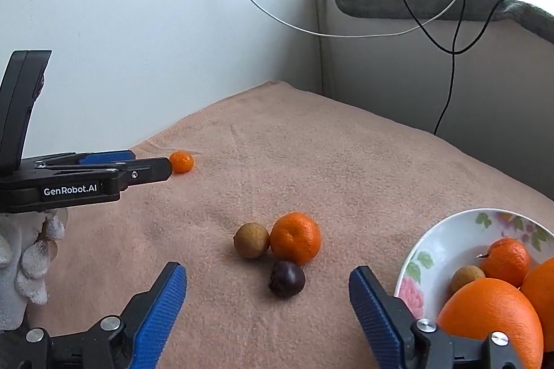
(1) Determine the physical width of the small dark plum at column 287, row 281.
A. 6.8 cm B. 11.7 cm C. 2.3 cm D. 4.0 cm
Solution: C
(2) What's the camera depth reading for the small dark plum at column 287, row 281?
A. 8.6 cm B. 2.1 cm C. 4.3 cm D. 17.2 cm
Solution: D
